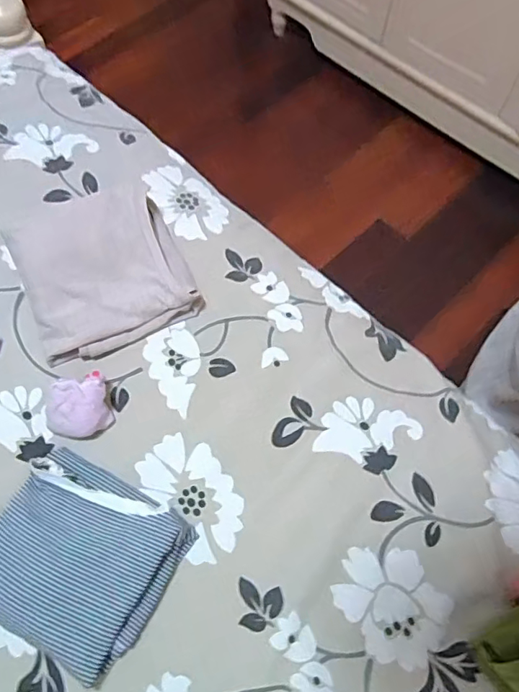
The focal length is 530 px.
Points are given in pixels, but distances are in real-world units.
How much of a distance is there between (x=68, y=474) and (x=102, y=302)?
216 mm

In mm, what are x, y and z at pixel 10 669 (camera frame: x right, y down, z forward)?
(-251, 329, 481)

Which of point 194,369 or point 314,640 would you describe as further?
point 194,369

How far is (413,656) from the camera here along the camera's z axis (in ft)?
1.635

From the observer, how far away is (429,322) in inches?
51.90

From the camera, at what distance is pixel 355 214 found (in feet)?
4.769

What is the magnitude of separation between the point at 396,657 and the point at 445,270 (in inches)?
43.92

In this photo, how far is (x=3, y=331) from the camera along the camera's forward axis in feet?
2.165

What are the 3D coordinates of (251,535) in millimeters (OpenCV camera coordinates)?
(-10, 215, 558)

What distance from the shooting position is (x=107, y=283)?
0.662 meters

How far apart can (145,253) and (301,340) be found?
0.738ft

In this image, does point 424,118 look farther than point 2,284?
Yes

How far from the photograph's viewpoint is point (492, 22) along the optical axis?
53.05 inches

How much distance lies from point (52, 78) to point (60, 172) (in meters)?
0.212

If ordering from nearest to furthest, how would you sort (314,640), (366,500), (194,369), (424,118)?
(314,640) → (366,500) → (194,369) → (424,118)

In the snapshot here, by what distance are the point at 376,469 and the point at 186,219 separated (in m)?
0.420

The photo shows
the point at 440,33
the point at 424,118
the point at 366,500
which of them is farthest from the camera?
the point at 424,118

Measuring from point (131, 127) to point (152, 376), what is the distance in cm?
42.5

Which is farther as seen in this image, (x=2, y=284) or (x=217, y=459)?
(x=2, y=284)

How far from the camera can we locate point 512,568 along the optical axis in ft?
1.772

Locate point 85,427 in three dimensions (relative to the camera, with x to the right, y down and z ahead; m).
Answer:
(-0.199, 0.098, 0.582)

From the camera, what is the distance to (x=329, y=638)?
50.4 centimetres

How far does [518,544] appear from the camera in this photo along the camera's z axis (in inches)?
21.77
